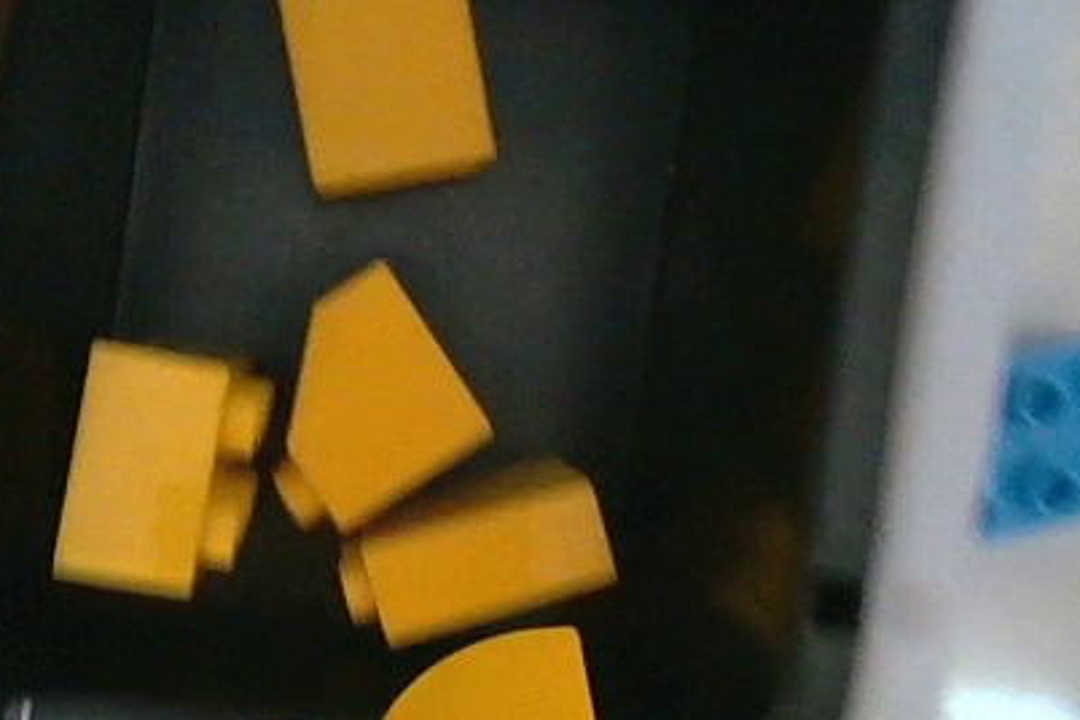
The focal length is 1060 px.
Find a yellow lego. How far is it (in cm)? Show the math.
Location: (374, 12)
Endpoints: (291, 72), (473, 38)
Span in pixels = sqrt((473 - 291)^2 + (72 - 38)^2) = 185 px
Real span ≈ 3.1 cm
Distance = focal length * real span / span in pixels = 1060 * 3.1 / 185 = 17.8 cm
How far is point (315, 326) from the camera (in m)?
0.164
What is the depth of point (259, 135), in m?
0.192
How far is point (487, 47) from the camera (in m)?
0.195
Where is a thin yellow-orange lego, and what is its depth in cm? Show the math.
Location: (385, 412)
Endpoints: (306, 339), (407, 492)
Span in pixels = sqrt((407 - 306)^2 + (492 - 339)^2) = 183 px
Real span ≈ 2.9 cm
Distance = focal length * real span / span in pixels = 1060 * 2.9 / 183 = 16.8 cm
